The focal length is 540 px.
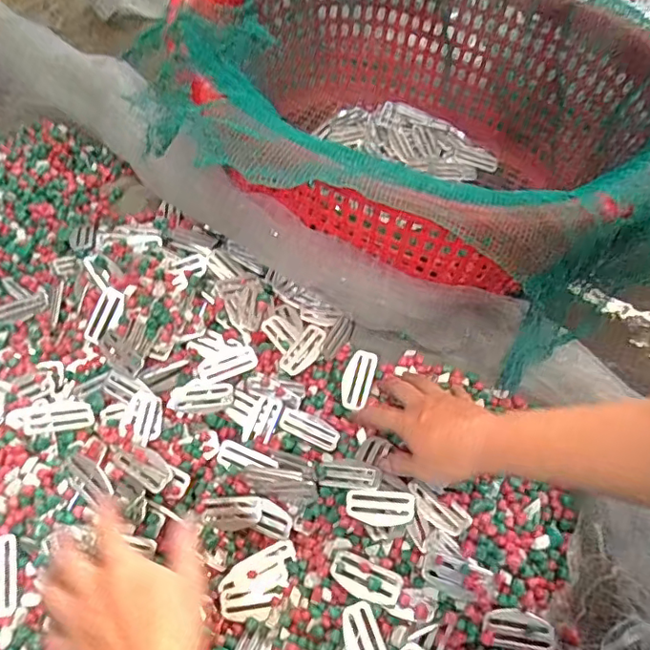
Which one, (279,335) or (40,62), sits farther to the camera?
(40,62)

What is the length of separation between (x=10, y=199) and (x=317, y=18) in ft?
1.500

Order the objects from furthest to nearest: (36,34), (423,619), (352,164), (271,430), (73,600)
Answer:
(36,34) > (271,430) > (352,164) > (423,619) > (73,600)

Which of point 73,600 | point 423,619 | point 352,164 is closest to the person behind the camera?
point 73,600

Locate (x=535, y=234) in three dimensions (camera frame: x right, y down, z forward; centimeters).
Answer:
(16.7, -7.2, 43.0)

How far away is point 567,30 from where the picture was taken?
62.5 centimetres

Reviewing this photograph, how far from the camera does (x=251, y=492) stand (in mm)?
493

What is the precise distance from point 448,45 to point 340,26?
5.77 inches

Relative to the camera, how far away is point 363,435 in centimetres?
52.4

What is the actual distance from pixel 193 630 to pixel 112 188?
548mm

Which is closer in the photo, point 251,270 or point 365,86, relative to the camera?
point 251,270

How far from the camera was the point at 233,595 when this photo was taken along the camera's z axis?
0.457 metres

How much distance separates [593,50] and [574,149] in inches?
4.36

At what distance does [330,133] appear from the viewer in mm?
737

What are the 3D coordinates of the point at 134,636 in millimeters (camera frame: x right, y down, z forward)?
(-118, 192, 328)

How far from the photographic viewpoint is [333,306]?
0.590 m

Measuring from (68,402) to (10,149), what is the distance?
0.380m

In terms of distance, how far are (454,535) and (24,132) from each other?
0.716 meters

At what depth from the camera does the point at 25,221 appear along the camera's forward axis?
0.637 metres

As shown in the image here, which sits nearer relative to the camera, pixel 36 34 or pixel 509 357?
pixel 509 357

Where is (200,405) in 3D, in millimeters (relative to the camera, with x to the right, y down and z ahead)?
(-124, 80, 536)

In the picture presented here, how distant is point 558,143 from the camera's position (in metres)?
0.693

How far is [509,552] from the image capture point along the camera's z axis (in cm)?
46.0
